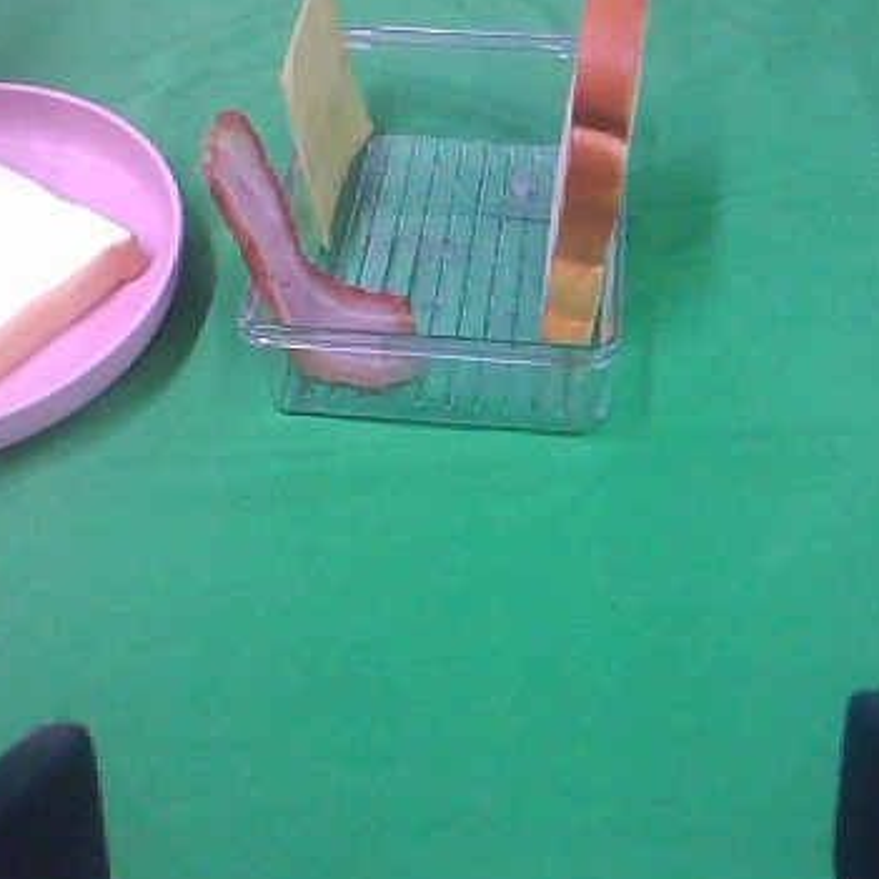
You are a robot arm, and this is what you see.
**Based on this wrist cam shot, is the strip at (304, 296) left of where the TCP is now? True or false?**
true

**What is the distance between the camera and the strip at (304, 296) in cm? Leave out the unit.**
45.5

